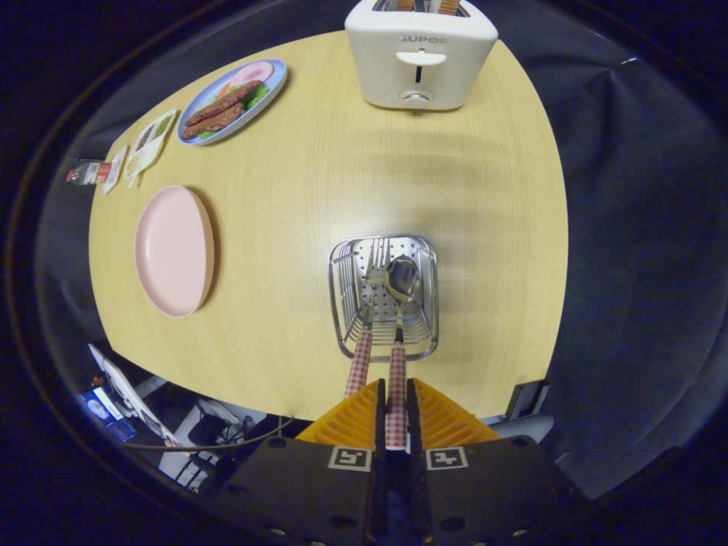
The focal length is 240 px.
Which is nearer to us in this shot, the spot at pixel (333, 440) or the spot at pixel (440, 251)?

spot at pixel (333, 440)

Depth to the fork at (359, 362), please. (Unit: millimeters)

153

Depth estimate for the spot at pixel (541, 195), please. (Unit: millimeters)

237

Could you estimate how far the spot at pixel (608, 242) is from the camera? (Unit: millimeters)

465

